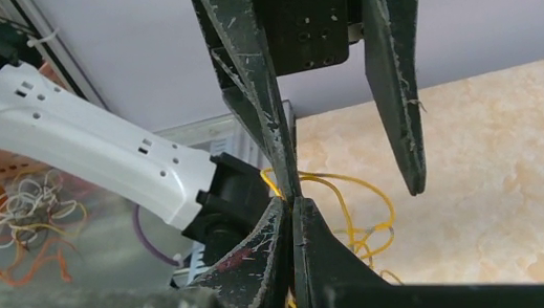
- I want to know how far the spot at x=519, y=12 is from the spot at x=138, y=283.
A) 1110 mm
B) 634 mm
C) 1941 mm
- B) 634 mm
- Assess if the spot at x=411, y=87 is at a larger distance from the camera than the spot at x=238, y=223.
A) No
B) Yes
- A) No
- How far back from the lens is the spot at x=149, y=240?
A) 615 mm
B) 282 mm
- A) 615 mm
